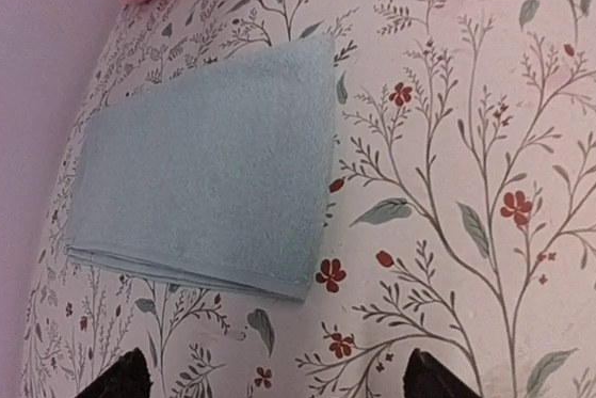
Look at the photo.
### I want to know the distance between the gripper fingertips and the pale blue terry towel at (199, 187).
Distance is 16.5 cm.

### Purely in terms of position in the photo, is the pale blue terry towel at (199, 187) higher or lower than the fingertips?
In the photo, the pale blue terry towel at (199, 187) appears higher than the fingertips.

